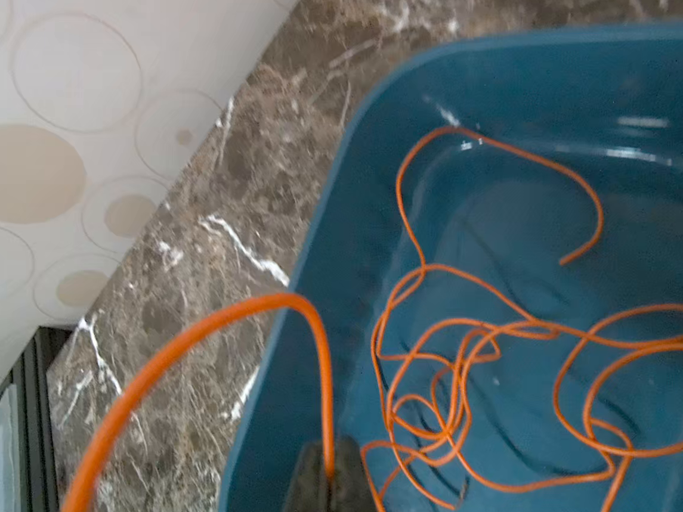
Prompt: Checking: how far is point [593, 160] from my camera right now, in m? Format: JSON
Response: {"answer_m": 0.182}

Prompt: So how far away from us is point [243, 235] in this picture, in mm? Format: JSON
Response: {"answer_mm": 318}

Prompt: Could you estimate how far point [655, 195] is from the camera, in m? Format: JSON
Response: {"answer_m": 0.167}

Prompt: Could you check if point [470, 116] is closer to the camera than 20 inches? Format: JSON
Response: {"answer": true}

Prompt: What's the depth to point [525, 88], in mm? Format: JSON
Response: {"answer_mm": 171}

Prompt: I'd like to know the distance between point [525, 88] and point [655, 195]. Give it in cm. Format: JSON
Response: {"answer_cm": 6.7}

